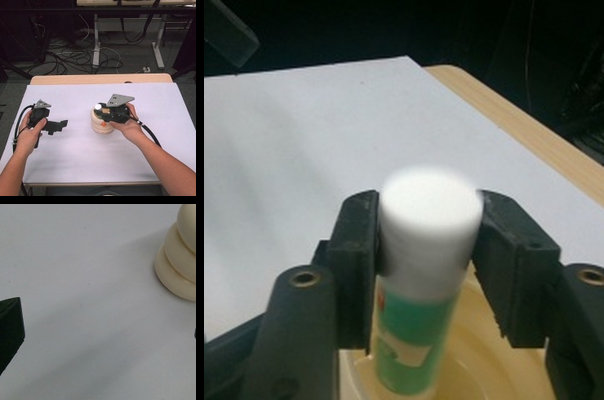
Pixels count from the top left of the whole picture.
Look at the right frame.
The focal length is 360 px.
Prompt: Estimate, in the real 3D scene, the distance from the surface at (436,164) to the glue stick at (430,217).
A. 0.267 m
B. 0.131 m
Response: A.

Prompt: How far back from the lens is the glue stick at (430,217)?
A. 0.124 m
B. 0.084 m
C. 0.268 m
D. 0.182 m
Response: B.

Prompt: camera distance: the surface at (259,144) less than the surface at (416,19)?
A. No
B. Yes
Response: B.

